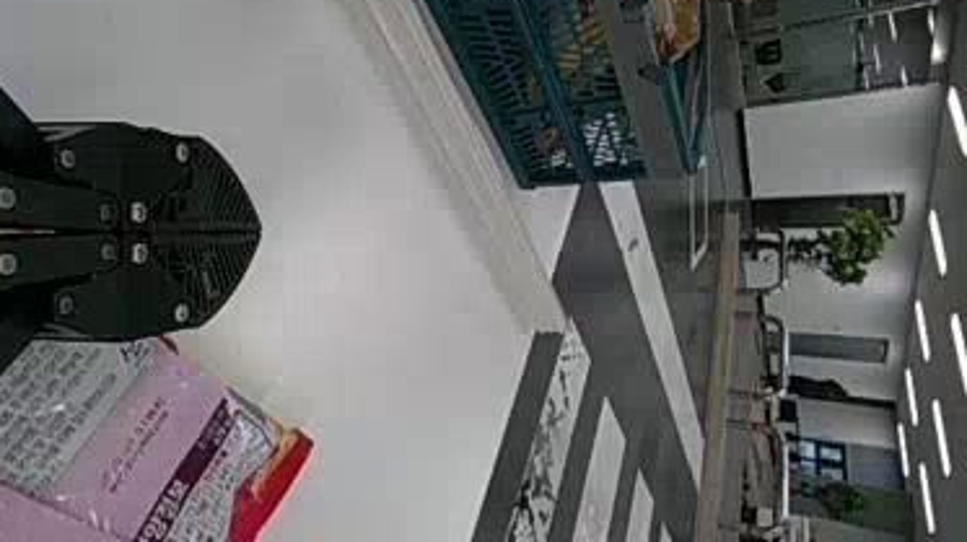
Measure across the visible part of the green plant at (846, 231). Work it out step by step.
Physical size ≈ 85.3 cm
Opposite edges: (821, 268), (861, 211)
Size in the image = √((861 - 821)² + (268 - 211)²) = 70 px
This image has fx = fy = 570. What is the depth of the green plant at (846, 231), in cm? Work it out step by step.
Depth = focal length · physical size / size in the image = 570 · 85.3 / 70 = 694.6 cm
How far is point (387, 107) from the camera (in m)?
0.391
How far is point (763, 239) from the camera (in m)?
7.643
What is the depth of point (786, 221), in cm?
908.7
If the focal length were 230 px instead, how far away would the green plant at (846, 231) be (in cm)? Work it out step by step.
Depth = focal length · physical size / size in the image = 230 · 85.3 / 70 = 280.3 cm
